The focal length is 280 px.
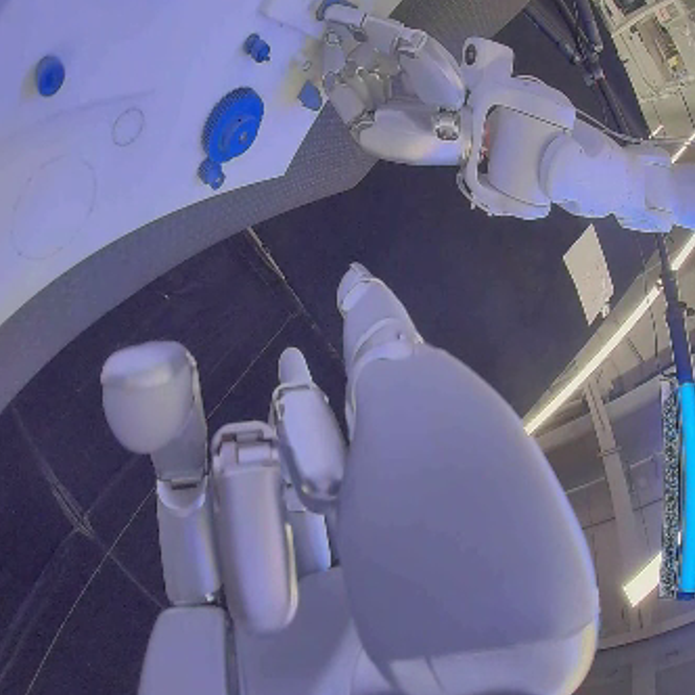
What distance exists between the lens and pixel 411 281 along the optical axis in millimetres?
1036

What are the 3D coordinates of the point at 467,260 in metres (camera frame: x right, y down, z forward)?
(0.444, -0.272, 0.987)

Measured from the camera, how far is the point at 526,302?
98.6 centimetres

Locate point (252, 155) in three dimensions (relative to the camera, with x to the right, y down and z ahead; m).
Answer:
(-0.113, -0.181, 0.300)

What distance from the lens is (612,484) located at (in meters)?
1.53

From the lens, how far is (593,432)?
6.636ft

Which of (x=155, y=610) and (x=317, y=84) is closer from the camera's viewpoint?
(x=317, y=84)

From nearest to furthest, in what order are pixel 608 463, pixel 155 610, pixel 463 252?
pixel 155 610 → pixel 463 252 → pixel 608 463

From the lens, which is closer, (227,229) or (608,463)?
(227,229)

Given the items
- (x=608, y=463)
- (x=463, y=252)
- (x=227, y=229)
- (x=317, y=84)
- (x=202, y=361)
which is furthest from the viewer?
(x=608, y=463)

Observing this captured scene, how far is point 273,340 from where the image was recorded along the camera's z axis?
100.1 cm

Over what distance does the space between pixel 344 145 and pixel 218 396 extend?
2.059 ft

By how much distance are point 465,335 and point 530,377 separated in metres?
0.36

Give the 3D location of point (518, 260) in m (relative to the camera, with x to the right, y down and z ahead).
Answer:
(0.643, -0.286, 0.946)

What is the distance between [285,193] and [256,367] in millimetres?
550

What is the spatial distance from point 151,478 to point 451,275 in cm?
110.1

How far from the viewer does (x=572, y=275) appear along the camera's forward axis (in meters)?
0.91

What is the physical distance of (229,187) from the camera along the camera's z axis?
1.021 ft

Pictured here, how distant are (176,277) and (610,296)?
1.72 meters

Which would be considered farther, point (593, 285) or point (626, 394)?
point (626, 394)

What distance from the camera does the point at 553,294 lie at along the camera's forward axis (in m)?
0.95

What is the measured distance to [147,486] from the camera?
0.61 metres

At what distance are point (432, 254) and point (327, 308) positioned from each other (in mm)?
431
